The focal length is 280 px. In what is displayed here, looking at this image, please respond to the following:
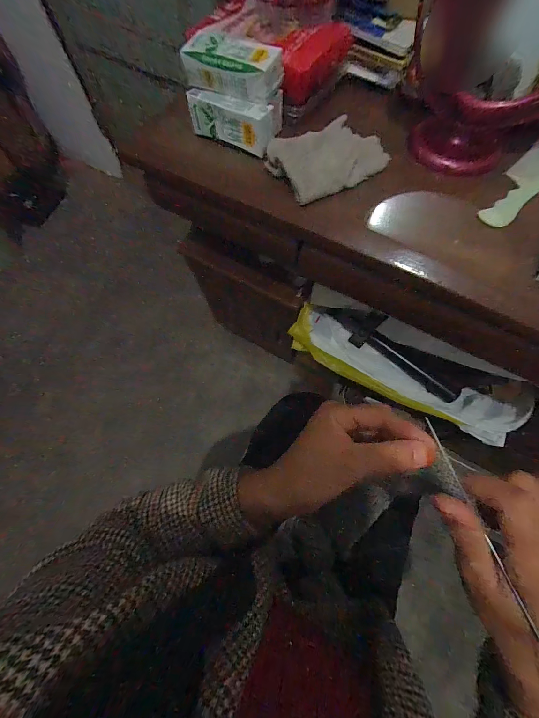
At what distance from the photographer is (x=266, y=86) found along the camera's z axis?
0.341 meters

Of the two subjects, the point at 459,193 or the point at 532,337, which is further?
the point at 459,193

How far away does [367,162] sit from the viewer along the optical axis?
1.208 feet

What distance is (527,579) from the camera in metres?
0.159

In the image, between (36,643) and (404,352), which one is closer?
(36,643)

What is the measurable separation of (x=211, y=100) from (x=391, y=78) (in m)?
0.291

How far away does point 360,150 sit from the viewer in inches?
14.40

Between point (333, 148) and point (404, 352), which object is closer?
point (333, 148)

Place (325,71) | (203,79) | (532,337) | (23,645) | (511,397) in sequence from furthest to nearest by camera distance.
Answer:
(511,397)
(325,71)
(203,79)
(532,337)
(23,645)

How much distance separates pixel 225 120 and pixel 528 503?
1.653 feet

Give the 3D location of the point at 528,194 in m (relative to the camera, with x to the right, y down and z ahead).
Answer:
(0.331, -0.210, 0.358)

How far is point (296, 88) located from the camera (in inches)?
15.59

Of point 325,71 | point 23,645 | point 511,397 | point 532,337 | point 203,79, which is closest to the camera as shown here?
point 23,645

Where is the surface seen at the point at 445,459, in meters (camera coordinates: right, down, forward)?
(0.125, 0.072, 0.199)

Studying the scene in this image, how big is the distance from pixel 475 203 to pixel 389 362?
32.1cm

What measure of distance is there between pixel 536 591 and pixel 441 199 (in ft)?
1.341

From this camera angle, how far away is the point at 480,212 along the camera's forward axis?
35.3cm

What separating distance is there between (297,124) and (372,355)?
43.5cm

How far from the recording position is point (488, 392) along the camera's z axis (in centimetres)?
54.7

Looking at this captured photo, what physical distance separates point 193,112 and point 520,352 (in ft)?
1.765

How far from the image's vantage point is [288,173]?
0.352 meters

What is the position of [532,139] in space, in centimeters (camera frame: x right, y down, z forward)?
(36.5, -30.5, 38.8)

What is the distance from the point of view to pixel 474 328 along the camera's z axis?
367mm
